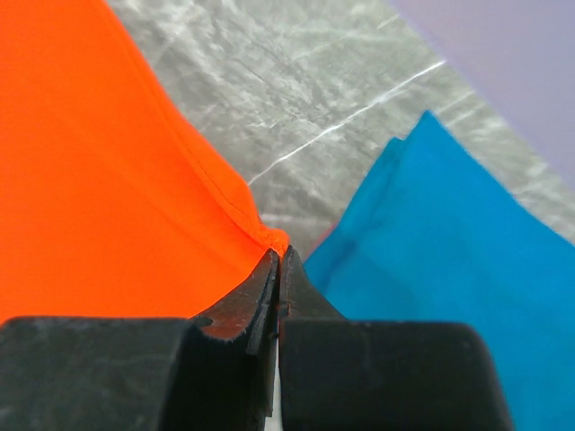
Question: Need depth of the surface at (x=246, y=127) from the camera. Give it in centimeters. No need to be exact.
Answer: 32 centimeters.

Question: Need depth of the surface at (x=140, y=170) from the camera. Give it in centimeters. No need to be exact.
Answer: 23 centimeters.

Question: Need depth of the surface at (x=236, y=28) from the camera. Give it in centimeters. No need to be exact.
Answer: 33 centimeters.

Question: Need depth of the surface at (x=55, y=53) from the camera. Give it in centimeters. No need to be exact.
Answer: 24 centimeters.

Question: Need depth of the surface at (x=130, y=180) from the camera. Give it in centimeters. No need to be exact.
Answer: 22 centimeters.

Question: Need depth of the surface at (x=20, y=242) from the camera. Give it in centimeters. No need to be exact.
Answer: 21 centimeters.

